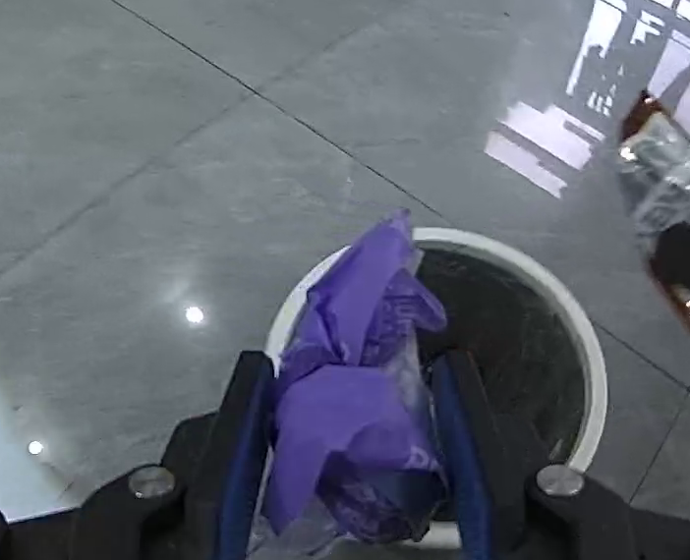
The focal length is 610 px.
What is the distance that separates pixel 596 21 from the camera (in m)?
1.14

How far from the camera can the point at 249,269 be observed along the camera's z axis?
762mm

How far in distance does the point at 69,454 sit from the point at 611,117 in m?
0.98

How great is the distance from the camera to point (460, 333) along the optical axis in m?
0.55

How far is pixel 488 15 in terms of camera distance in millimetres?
1109

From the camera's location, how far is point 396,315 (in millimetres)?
116

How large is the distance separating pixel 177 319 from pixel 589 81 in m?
0.83

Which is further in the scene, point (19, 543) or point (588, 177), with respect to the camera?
point (588, 177)

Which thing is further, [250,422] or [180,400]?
[180,400]

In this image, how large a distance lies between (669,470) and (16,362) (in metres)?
0.81

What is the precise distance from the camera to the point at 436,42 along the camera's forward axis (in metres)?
1.05

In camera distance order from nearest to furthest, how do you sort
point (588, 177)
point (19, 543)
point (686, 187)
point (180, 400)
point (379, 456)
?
point (19, 543) < point (379, 456) < point (686, 187) < point (180, 400) < point (588, 177)

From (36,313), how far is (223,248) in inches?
10.43

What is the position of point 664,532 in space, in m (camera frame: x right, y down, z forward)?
(0.045, 0.038, 0.072)

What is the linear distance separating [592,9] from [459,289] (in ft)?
3.26

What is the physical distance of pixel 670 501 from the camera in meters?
0.61

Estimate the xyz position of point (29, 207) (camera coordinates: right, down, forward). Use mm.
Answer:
(-464, -96, 799)

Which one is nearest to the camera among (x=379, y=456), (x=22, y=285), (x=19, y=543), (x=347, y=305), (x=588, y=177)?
(x=19, y=543)

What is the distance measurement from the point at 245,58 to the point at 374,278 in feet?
3.20

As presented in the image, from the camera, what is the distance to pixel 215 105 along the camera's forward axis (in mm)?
926

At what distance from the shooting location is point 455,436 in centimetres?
9.9

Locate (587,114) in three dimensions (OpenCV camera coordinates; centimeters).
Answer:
(42.1, -27.9, 95.9)
